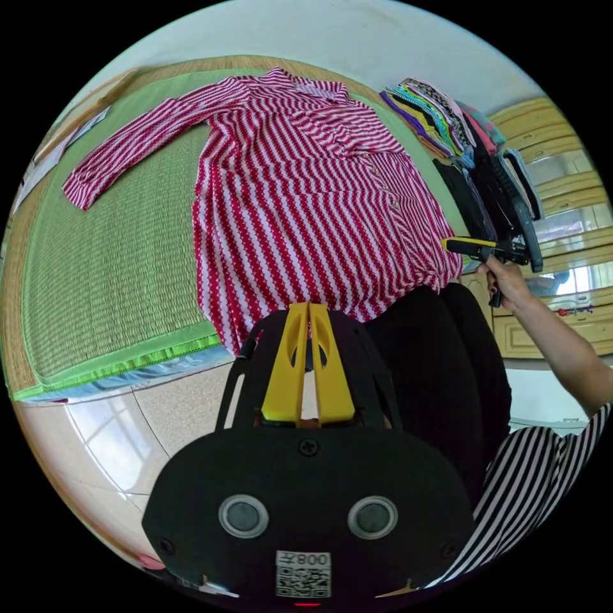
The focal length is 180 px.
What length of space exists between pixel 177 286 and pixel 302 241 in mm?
147

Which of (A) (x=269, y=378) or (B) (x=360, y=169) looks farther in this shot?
(B) (x=360, y=169)

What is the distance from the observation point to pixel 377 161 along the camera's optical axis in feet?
0.94

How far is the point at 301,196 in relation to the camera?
0.21 m

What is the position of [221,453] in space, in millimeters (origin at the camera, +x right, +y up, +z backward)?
(-28, -45, -42)

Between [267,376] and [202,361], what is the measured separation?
14.0 centimetres

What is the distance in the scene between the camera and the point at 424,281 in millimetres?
250

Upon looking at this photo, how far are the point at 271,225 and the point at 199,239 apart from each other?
0.08 metres

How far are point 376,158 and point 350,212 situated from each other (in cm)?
21.4

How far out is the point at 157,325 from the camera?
0.464 feet

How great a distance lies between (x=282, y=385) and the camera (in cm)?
7.1

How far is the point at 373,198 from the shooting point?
258 mm

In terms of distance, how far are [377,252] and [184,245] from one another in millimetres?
247

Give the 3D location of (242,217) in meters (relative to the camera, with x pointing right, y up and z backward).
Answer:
(-0.077, 0.108, -0.179)

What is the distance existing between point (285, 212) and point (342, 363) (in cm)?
19.4

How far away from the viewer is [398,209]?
0.927 feet

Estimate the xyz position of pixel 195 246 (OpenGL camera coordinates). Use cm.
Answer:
(-12.0, 6.8, -15.6)

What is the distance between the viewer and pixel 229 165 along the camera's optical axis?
0.17 m

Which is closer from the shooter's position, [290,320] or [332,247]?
[290,320]

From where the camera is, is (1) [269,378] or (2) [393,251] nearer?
(1) [269,378]

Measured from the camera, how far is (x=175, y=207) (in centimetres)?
15.2

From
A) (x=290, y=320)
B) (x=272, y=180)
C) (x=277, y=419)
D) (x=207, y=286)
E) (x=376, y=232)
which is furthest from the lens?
(x=376, y=232)

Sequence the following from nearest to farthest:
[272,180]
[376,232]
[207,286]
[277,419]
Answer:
[277,419]
[207,286]
[272,180]
[376,232]
